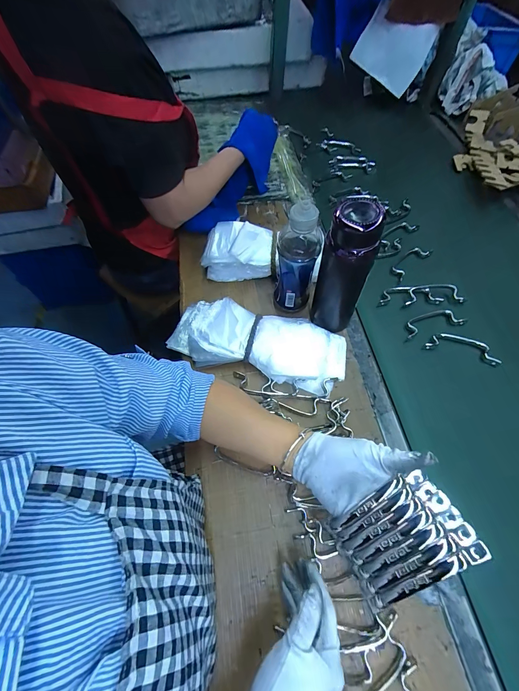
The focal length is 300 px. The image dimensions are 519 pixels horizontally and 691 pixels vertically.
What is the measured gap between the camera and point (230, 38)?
933 millimetres

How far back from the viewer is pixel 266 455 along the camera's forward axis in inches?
14.85

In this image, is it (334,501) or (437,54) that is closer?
(334,501)

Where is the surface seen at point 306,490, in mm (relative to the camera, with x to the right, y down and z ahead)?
(68, 213, 433)

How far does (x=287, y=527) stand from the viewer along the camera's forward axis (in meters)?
0.41

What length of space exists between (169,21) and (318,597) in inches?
54.34

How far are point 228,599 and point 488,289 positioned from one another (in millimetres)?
870

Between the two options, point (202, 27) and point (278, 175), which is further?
point (202, 27)

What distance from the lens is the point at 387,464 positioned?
0.984 ft

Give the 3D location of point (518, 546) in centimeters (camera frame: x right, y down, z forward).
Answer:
(59.2, 46.1, 67.6)

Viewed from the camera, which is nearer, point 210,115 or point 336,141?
point 336,141

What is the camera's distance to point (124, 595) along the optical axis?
0.624 feet

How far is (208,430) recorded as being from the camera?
39.5cm

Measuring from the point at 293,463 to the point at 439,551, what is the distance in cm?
15.7

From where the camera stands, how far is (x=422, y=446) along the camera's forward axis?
90.0 centimetres

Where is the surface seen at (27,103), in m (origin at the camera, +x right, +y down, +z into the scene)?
(-0.361, -0.378, 0.461)

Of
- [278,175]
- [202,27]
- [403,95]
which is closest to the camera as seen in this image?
[278,175]

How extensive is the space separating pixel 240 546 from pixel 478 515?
697 millimetres

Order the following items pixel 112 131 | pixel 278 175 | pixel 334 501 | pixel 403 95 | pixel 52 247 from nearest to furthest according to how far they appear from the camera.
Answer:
pixel 334 501 < pixel 112 131 < pixel 278 175 < pixel 403 95 < pixel 52 247

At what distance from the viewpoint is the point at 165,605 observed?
21.5 cm

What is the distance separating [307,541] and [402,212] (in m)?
0.76

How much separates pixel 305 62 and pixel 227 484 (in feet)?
4.33

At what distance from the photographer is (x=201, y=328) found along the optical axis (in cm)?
51.9
